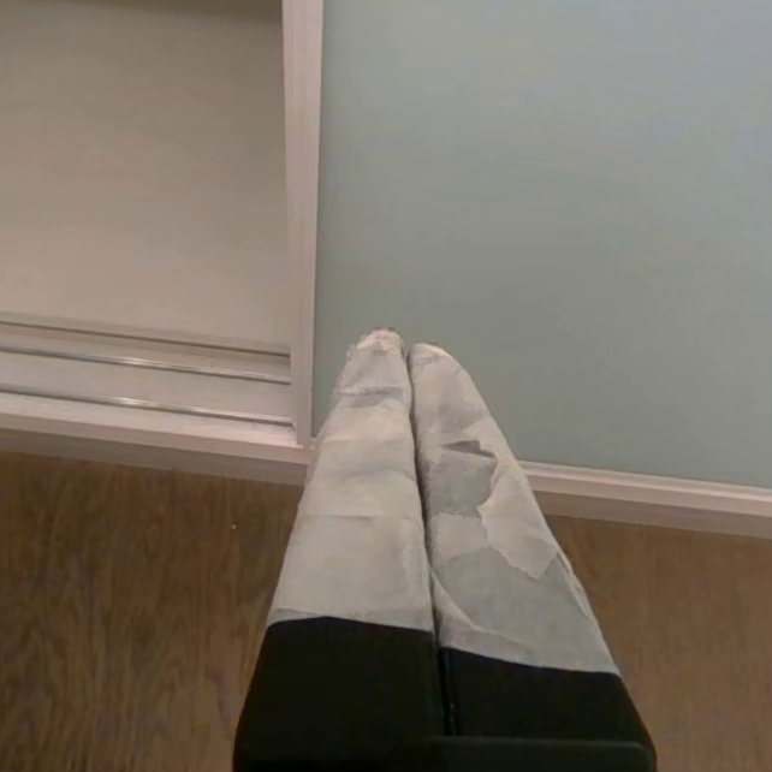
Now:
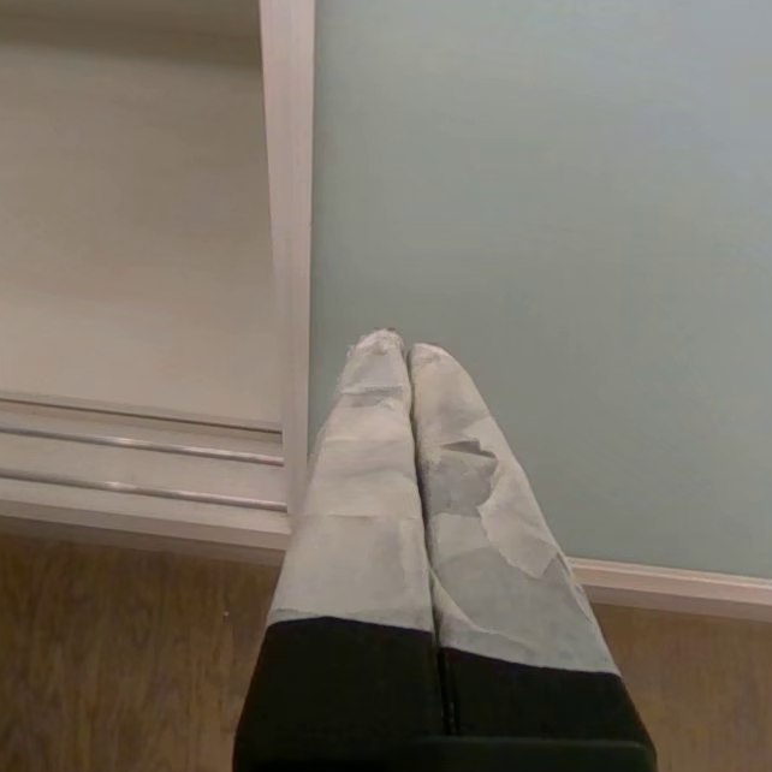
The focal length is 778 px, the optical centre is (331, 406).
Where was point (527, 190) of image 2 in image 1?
[514, 33]
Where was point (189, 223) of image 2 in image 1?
[197, 161]
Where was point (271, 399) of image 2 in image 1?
[279, 327]
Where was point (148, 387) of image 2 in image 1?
[159, 311]
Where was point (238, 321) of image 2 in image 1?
[245, 252]
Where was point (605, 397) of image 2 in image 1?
[589, 267]
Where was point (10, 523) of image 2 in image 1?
[27, 442]
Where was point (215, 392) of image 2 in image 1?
[224, 316]
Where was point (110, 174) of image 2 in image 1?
[121, 117]
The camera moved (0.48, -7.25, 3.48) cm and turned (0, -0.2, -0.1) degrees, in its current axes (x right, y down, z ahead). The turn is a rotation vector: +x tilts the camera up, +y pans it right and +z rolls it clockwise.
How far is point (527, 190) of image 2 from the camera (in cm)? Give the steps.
Same point in image 1: (514, 33)
Lens distortion: small
With the camera's turn undone = (514, 33) rotated by (0, 0.2, 0.1) degrees = (518, 33)
Shift in y = 33 − 190 = -157 px
Pixels from centre = 33 − 406 = -373 px
Depth = (focal length × move down − pixels from centre × move ahead) ÷ shift = (778 × (-7.25) − (-373) × 3.48) ÷ (-157) = (-5640.5 − (-1298.04)) ÷ (-157) = -4342.46 ÷ (-157) = 27.7 cm
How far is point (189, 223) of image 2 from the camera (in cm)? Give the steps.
Same point in image 1: (197, 161)
Lens distortion: small
With the camera's turn undone = (197, 161) rotated by (0, 0.2, 0.1) degrees = (200, 161)
Shift in y = 161 − 223 = -62 px
Pixels from centre = 161 − 406 = -245 px
Depth = (focal length × move down − pixels from centre × move ahead) ÷ shift = (778 × (-7.25) − (-245) × 3.48) ÷ (-62) = (-5640.5 − (-852.6)) ÷ (-62) = -4787.9 ÷ (-62) = 77.2 cm
